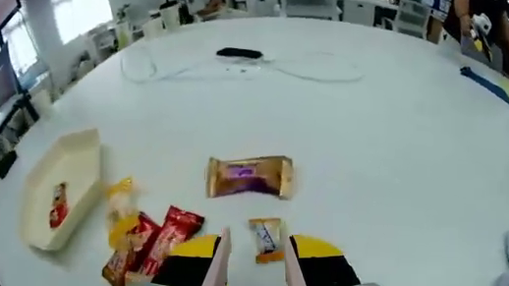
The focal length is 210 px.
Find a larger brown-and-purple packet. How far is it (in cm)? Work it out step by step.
Location: (250, 177)
Endpoints: (206, 176), (293, 176)
Span in pixels = 293 - 206 = 87 px
True span ≈ 8.5 cm
Depth = focal length × true span / span in pixels = 210 × 8.5 / 87 = 20.5 cm
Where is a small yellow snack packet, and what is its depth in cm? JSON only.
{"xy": [265, 237], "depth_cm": 16.0}
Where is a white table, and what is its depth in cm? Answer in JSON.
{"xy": [400, 143], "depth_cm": 22.1}
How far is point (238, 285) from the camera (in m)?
0.132
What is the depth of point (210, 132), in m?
0.265
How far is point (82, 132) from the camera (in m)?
0.245
